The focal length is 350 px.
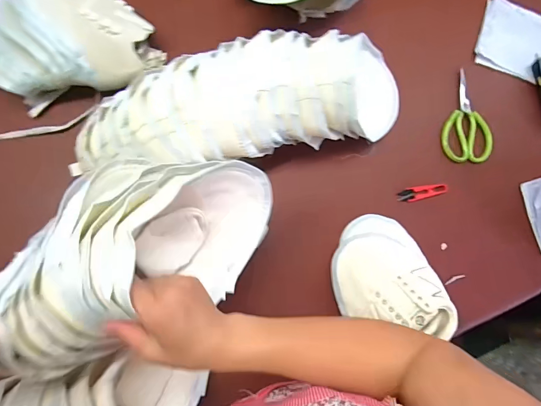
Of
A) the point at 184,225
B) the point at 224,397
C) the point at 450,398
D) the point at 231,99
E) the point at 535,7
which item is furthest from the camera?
the point at 535,7

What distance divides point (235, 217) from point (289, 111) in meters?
0.188

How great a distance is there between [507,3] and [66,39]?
84.6cm

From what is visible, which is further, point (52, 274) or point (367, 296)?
point (367, 296)

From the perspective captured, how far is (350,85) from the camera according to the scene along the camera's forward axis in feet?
1.729

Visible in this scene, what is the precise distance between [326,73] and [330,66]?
0.012 meters

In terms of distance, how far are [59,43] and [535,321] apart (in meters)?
1.647

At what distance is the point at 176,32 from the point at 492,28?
648 millimetres

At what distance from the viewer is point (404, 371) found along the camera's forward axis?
336 millimetres

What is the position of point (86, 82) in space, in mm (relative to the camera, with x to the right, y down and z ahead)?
(-287, -187, 538)

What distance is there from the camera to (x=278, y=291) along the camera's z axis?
2.389 ft

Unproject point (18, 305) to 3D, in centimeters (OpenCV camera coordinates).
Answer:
(-26.2, 10.6, 36.0)

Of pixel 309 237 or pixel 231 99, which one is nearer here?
pixel 231 99

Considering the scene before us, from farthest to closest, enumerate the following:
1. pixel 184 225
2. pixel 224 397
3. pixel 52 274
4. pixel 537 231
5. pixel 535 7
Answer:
pixel 535 7 > pixel 537 231 > pixel 224 397 > pixel 184 225 > pixel 52 274

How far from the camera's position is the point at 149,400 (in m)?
0.522

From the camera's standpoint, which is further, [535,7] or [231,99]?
[535,7]

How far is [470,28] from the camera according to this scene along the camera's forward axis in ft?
2.419

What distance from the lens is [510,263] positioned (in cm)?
70.4

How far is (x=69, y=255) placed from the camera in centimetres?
34.6

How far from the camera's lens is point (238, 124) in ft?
1.676

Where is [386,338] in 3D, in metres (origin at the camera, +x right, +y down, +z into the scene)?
(0.120, 0.141, 0.360)

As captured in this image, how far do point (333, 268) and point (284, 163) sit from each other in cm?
23.6

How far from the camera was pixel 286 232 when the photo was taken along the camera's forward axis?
74.9 centimetres
